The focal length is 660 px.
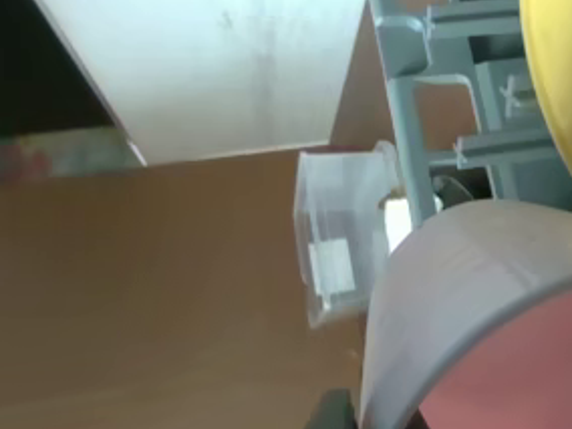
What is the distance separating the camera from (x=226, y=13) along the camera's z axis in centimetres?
77.6

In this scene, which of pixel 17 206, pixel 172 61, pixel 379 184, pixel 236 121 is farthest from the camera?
pixel 17 206

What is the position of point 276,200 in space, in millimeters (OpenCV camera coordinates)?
(-13, -28, 1274)

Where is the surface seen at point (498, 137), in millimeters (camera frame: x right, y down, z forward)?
(95, -34, 282)

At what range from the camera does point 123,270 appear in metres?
1.240

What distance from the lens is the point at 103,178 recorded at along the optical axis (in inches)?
50.08

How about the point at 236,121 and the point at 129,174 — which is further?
the point at 129,174

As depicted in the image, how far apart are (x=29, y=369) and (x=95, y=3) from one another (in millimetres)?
720

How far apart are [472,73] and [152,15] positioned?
55.3 centimetres

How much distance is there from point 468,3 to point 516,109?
5.8cm

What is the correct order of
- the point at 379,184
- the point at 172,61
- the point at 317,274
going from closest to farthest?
the point at 379,184
the point at 172,61
the point at 317,274

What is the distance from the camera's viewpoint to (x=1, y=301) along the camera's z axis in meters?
1.222

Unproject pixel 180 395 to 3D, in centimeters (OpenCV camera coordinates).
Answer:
(-18.0, 31.7, 119.6)

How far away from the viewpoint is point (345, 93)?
1.014 metres

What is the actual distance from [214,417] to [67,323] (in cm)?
30.8

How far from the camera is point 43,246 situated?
48.93 inches

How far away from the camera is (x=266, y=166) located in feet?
4.225

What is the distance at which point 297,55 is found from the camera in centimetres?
90.4

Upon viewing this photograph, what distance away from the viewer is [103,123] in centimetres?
128.6

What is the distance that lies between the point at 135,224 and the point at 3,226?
0.230 metres

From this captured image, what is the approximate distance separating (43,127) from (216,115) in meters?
0.381

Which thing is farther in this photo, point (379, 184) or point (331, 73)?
point (331, 73)
